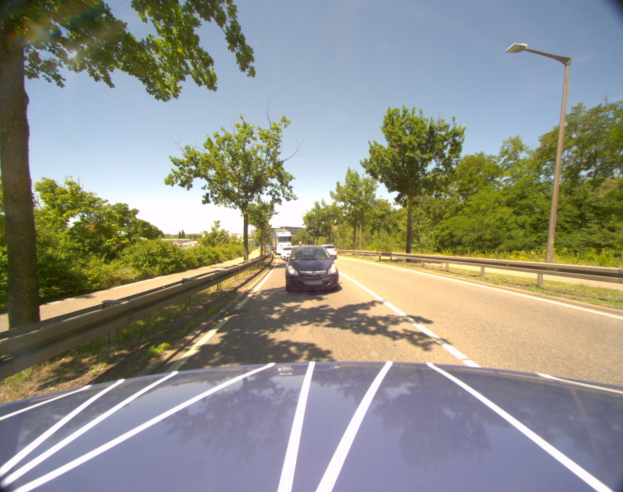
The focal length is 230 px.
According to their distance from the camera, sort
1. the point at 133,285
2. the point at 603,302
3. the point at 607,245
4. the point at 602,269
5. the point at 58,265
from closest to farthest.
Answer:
the point at 603,302
the point at 58,265
the point at 133,285
the point at 602,269
the point at 607,245

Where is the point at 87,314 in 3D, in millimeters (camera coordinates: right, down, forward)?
(-5086, 1551, 5234)

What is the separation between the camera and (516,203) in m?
20.2

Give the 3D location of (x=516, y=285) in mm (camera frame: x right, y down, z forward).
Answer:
(6774, 1291, 7478)

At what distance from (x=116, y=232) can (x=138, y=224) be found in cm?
643

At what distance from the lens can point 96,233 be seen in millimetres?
9578

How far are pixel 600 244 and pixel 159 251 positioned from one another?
84.3 ft

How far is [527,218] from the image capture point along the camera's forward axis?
60.6 feet

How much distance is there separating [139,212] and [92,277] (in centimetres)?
1410

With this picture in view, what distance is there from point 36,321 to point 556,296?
1210cm

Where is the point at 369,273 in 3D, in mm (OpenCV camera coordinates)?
(3087, 1435, 12048)

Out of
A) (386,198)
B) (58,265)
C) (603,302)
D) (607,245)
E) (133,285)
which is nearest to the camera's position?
(603,302)

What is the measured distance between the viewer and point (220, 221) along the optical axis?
1225 inches

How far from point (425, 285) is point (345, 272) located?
4991 mm

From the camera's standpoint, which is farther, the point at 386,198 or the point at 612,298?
the point at 386,198

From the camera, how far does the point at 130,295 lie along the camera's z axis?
7.02 metres

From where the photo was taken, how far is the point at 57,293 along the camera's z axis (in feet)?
19.4

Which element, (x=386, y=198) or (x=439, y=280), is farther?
(x=386, y=198)

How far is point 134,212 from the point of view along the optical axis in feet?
59.0

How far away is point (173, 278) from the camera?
1038 centimetres

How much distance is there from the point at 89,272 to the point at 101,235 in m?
4.03

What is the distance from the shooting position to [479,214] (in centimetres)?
2048

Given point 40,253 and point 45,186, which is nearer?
point 40,253
